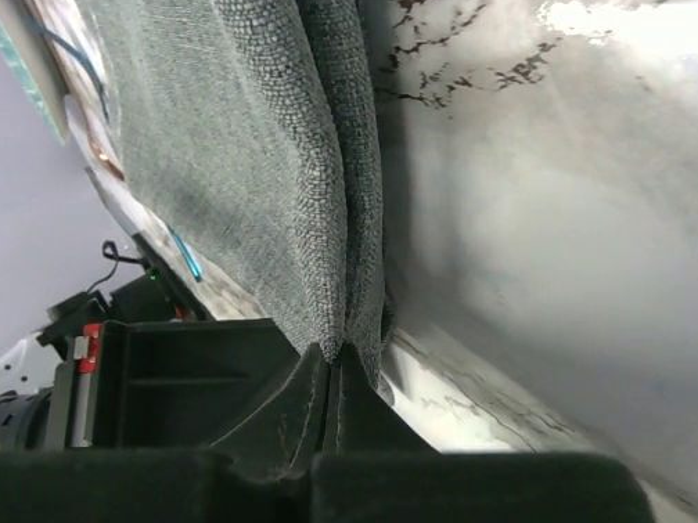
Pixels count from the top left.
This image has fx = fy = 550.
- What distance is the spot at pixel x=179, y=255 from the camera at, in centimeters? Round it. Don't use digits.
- forty-nine centimetres
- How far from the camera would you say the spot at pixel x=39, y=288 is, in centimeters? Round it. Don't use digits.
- eighty-four centimetres
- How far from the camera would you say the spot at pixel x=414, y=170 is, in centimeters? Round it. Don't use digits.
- twelve centimetres
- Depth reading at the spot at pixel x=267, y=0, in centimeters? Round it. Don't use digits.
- ten centimetres
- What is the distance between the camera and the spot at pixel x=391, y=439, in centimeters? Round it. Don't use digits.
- eight centimetres
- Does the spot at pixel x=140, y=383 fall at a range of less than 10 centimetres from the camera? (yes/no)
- no
